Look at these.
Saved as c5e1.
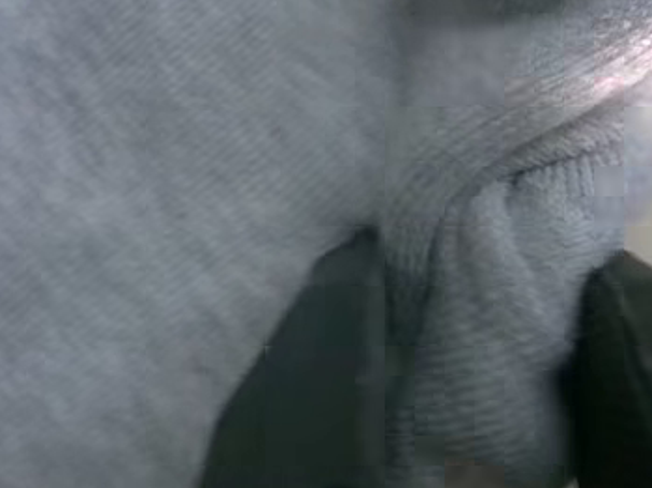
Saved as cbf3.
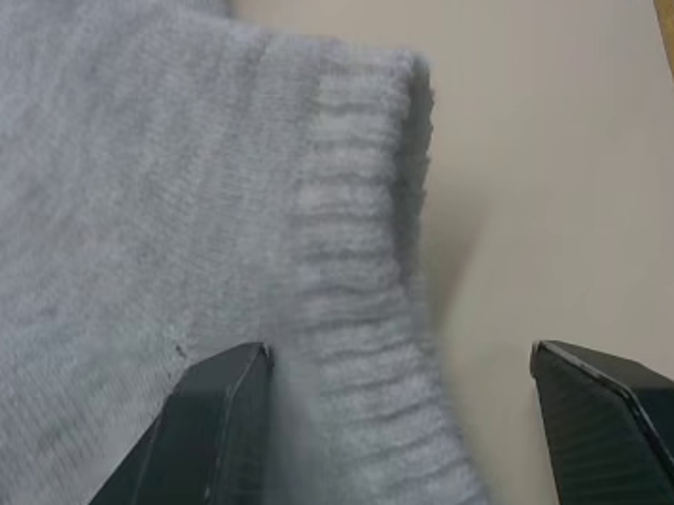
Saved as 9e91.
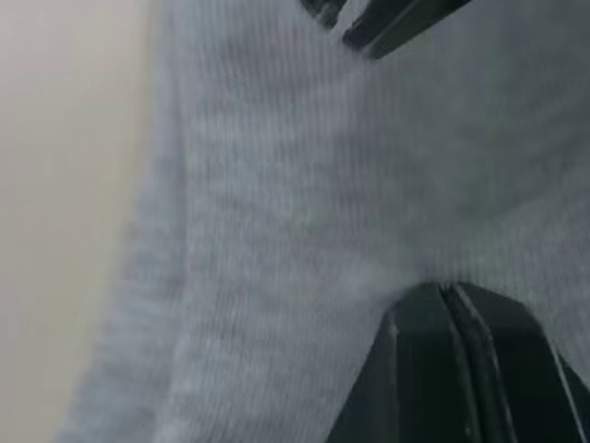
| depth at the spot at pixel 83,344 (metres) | 0.095 |
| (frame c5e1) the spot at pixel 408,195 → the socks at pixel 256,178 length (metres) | 0.024 |
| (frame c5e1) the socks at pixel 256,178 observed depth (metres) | 0.096 |
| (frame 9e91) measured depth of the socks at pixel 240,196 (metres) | 0.101 |
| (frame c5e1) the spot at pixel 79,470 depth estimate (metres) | 0.092 |
